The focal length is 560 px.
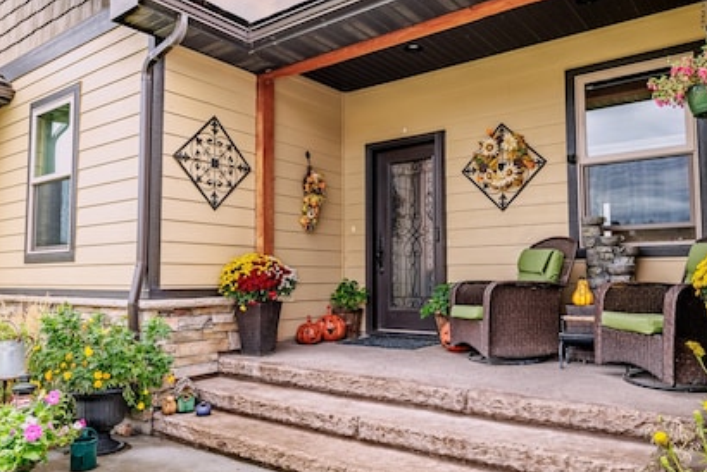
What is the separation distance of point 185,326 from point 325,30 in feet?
8.51

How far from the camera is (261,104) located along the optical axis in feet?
17.5

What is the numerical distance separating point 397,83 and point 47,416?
4876 millimetres

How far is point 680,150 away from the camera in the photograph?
14.4ft

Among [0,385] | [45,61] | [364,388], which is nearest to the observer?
[364,388]

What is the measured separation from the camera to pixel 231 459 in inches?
140

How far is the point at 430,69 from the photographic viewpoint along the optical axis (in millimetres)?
5808

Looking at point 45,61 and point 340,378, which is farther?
point 45,61

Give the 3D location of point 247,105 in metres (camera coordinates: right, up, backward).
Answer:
(-0.98, 1.20, -5.23)

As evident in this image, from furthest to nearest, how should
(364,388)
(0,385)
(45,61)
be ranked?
(45,61) > (0,385) > (364,388)

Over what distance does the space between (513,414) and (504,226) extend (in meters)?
2.46

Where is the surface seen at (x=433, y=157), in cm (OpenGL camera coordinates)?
(83, 81, -581)

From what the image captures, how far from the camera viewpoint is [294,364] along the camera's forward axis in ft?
14.1

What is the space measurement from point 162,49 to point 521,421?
3.70 metres

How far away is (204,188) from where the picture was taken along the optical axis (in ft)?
15.6

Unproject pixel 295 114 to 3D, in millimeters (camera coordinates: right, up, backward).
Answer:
(-594, 1252, -5841)

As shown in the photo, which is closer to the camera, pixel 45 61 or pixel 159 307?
pixel 159 307

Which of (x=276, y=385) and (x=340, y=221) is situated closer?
(x=276, y=385)

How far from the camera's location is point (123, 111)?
477cm

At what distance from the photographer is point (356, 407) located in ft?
11.8

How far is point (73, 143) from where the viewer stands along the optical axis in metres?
5.24

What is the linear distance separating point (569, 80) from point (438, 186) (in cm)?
154

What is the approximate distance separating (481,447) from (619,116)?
10.6ft
